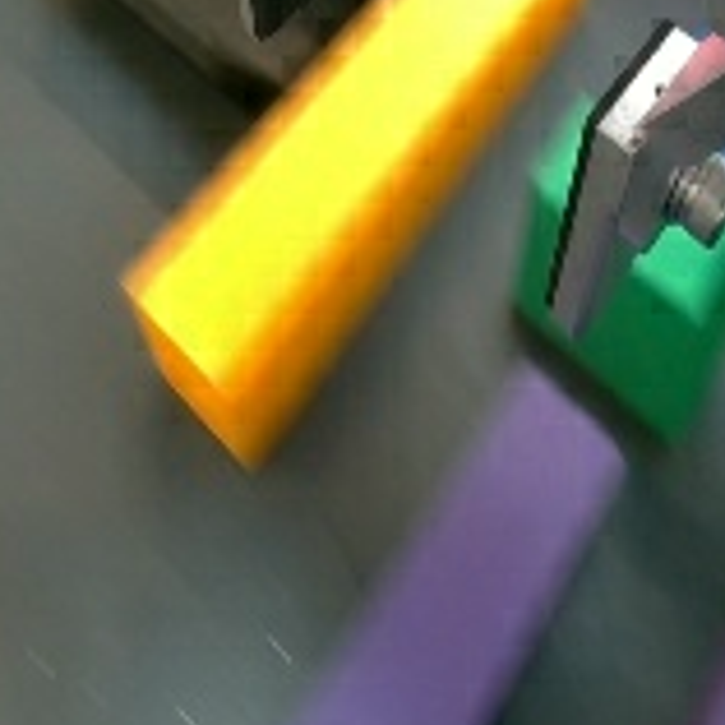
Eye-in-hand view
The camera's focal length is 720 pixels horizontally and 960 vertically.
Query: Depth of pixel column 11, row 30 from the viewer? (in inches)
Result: 11.4 in
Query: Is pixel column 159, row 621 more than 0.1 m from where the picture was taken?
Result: yes
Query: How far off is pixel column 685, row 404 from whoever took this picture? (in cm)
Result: 20.3 cm
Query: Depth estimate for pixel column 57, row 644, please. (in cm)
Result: 20.0 cm
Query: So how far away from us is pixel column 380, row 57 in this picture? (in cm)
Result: 22.8 cm
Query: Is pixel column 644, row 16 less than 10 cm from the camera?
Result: no
